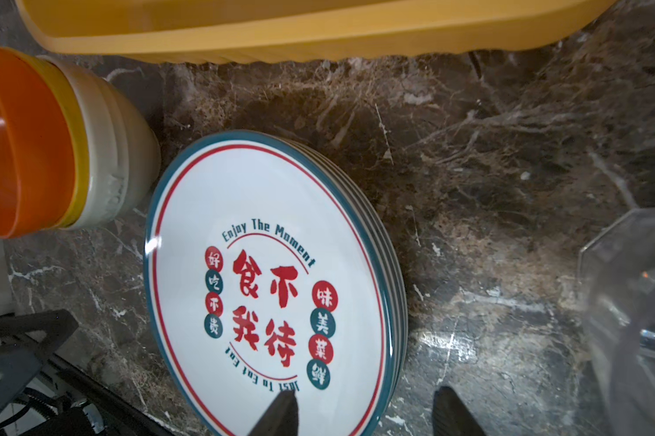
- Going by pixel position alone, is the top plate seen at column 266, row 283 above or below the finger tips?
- In the picture, the top plate seen at column 266, row 283 is above the finger tips.
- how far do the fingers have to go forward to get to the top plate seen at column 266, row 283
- 10.5 centimeters or so.
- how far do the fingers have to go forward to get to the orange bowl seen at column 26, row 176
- 10.3 centimeters or so.
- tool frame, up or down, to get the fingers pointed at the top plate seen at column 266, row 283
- Shift down.
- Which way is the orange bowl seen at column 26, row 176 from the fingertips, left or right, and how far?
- It comes to 19.0 centimeters to the left.
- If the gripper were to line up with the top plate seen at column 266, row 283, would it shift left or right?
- Going by the photo, left.
